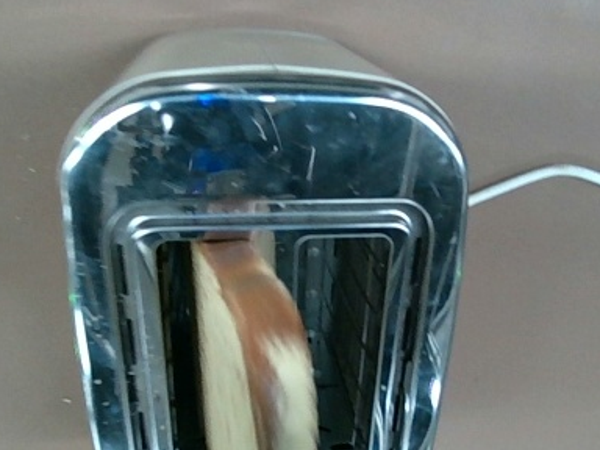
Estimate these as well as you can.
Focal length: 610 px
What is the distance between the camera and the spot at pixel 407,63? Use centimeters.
About 38.8 centimeters.
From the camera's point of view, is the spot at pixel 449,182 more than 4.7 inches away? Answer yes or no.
Yes.
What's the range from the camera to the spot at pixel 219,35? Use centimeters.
About 34.6 centimeters.
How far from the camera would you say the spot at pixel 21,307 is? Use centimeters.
About 41.5 centimeters.
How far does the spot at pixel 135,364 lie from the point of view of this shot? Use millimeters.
About 240 millimeters.
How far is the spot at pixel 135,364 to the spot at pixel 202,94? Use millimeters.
About 110 millimeters.
